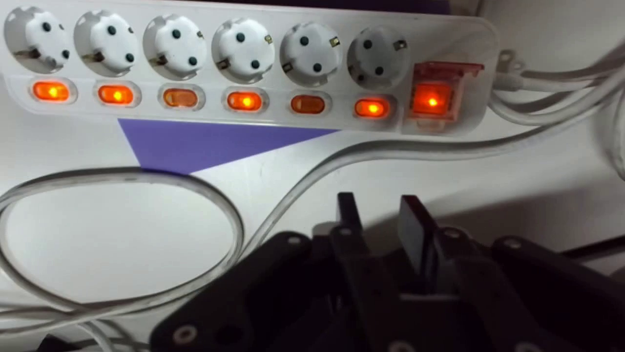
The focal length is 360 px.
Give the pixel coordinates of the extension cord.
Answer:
(449, 44)

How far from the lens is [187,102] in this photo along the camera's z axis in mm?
236

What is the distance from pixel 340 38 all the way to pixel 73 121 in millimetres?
213

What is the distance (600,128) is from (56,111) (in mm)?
397

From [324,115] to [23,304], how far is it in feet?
1.137

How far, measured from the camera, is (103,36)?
23.4 centimetres

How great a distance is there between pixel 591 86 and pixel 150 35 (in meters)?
0.306

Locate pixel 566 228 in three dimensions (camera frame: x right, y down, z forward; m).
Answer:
(0.222, 0.045, 0.317)

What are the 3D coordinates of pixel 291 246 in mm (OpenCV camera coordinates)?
(-8, 22, 116)

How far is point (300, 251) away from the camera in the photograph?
0.114m

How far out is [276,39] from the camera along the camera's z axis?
0.719ft

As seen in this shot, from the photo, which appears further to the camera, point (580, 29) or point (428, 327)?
point (580, 29)

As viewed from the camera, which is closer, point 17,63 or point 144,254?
point 17,63

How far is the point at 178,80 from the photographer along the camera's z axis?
0.230 metres

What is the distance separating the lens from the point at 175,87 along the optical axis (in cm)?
23.3

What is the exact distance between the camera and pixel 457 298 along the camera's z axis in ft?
0.318

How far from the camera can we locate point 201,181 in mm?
298

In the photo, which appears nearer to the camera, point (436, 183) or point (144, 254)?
point (436, 183)
